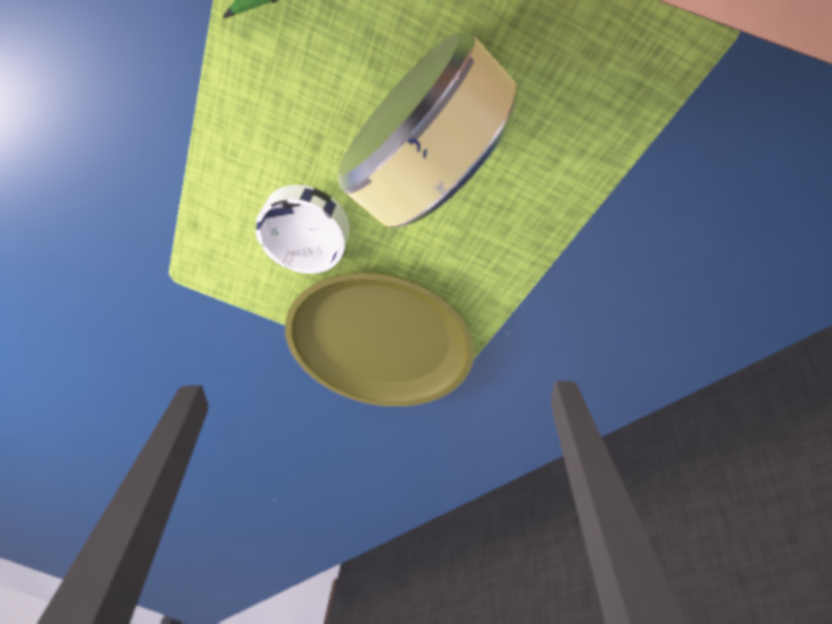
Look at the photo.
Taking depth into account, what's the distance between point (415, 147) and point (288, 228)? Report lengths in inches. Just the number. 6.1
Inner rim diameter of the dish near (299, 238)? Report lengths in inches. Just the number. 1.9
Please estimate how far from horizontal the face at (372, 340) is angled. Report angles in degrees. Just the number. 0
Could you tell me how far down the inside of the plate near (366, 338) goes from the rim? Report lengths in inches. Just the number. 0.4
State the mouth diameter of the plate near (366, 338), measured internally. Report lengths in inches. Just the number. 4.9
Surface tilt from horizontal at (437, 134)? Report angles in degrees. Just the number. 29
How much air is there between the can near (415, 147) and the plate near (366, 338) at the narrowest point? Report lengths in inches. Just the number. 2.9
